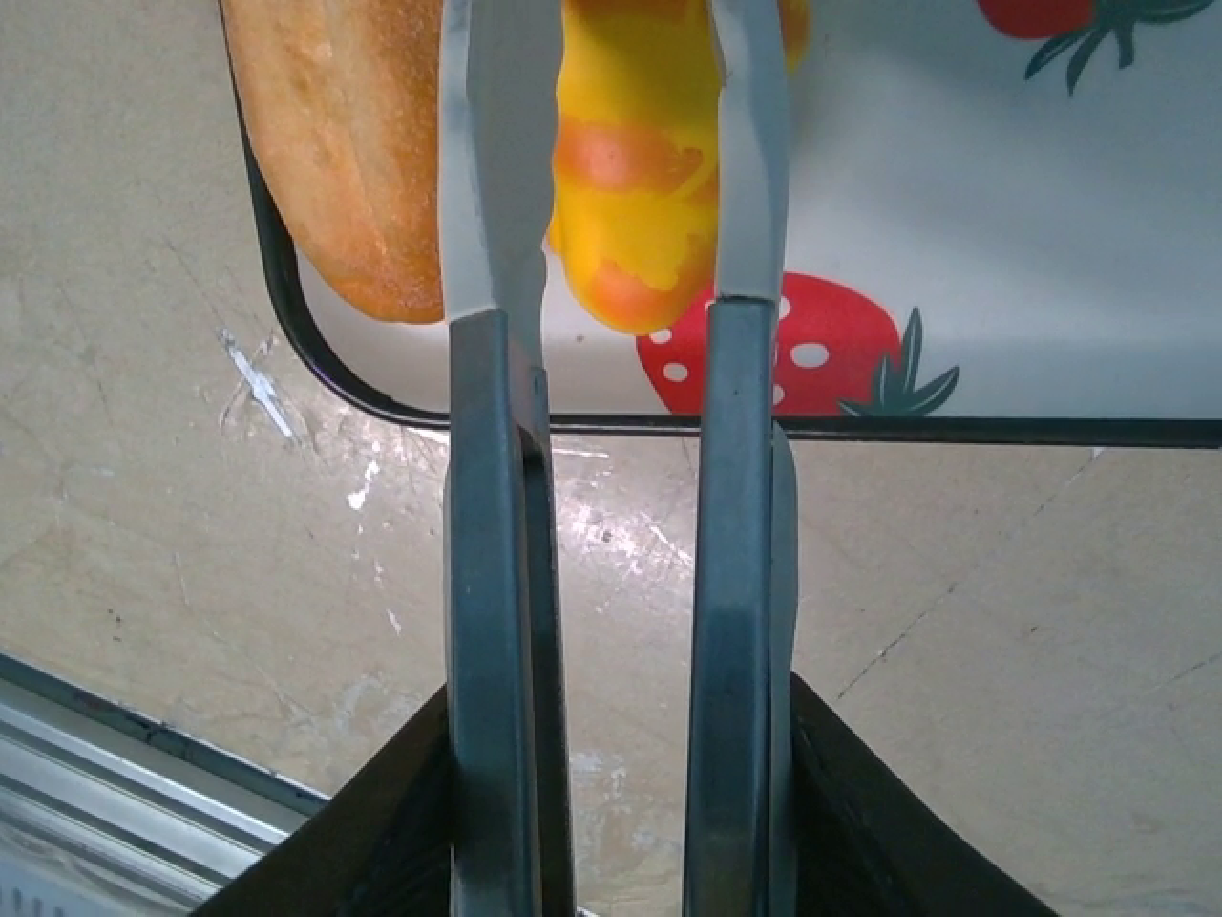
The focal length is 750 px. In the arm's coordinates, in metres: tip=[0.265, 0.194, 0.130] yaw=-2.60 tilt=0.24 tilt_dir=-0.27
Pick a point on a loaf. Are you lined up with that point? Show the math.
Loaf: pixel (333, 75)
Spot straight below the gripper: (698, 437)
Offset right in the picture ≈ -0.072 m
Offset up in the picture ≈ 0.089 m
Picture right, in the arm's axes = (cos(yaw), sin(yaw)) = (cos(-2.60), sin(-2.60)) = (-0.857, -0.516)
Picture up, in the arm's axes = (-sin(yaw), cos(yaw)) = (0.516, -0.857)
Move = offset right × picture right + offset up × picture up = -0.072 × (-0.857, -0.516) + 0.089 × (0.516, -0.857) = (0.108, -0.039) m
Goal = tip + move = (0.265, 0.194) + (0.108, -0.039) = (0.373, 0.155) m
Length of the move = √(0.108² + (-0.039)²) = 0.115 m
Lined up (within 0.02 m)? 0.115 ≥ 0.02, so no
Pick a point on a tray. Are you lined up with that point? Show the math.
Tray: pixel (1003, 272)
Spot straight below the gripper: (698, 437)
Offset right in the picture ≈ 0.074 m
Offset up in the picture ≈ 0.046 m
Picture right, in the arm's axes = (cos(yaw), sin(yaw)) = (cos(-2.60), sin(-2.60)) = (-0.857, -0.516)
Picture up, in the arm's axes = (-sin(yaw), cos(yaw)) = (0.516, -0.857)
Move = offset right × picture right + offset up × picture up = 0.074 × (-0.857, -0.516) + 0.046 × (0.516, -0.857) = (-0.040, -0.078) m
Goal = tip + move = (0.265, 0.194) + (-0.040, -0.078) = (0.225, 0.116) m
Length of the move = √((-0.040)² + (-0.078)²) = 0.088 m
Lined up (within 0.02 m)? 0.088 ≥ 0.02, so no
